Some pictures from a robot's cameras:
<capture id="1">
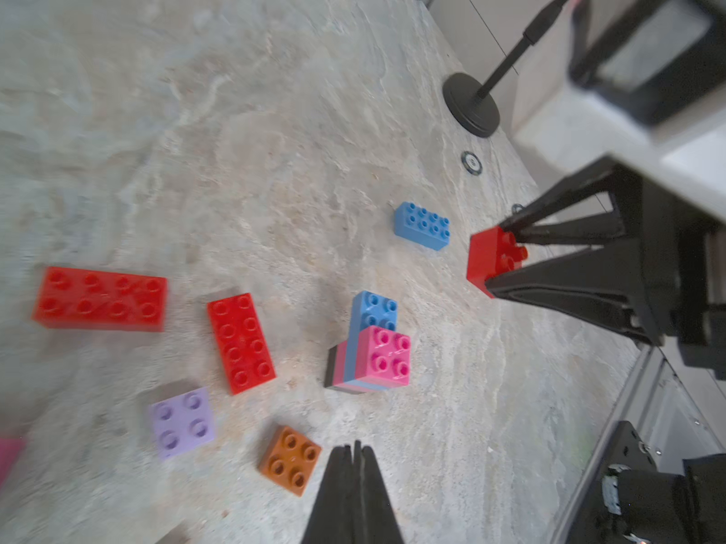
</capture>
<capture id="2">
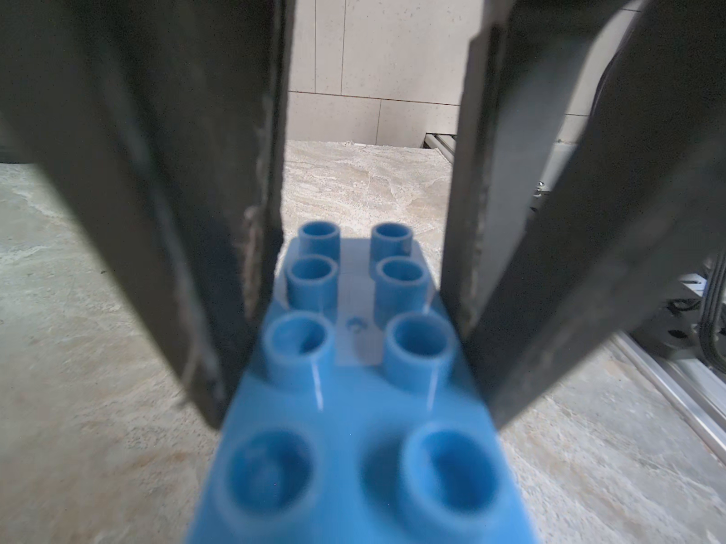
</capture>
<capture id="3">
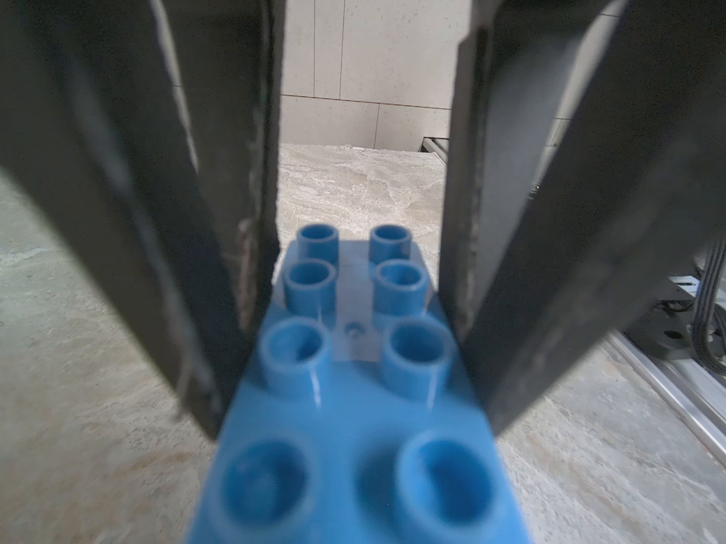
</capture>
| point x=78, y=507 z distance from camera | 9.1 centimeters. |
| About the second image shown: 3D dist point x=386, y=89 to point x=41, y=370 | 46.4 centimeters. |
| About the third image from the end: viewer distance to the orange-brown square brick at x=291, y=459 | 19.6 centimeters. |
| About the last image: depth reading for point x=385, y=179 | 36.4 centimeters. |
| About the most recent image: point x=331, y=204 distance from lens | 30.1 centimeters. |
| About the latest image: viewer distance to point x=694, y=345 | 17.5 centimeters. |
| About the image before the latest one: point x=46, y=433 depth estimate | 10.6 centimeters. |
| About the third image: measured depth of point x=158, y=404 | 11.9 centimeters. |
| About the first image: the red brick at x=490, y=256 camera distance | 19.6 centimeters. |
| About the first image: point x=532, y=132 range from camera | 9.3 centimeters. |
